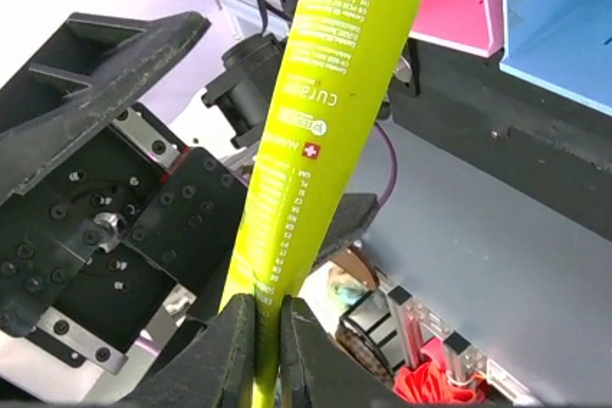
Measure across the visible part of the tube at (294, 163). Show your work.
Physical size ≈ 2.3 cm
Edge pixels: (259, 152), (347, 181)
Size in pixels = sqrt((347 - 259)^2 + (181 - 152)^2) = 93 px
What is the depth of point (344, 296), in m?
2.591
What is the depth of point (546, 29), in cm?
30.3
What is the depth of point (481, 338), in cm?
76.4
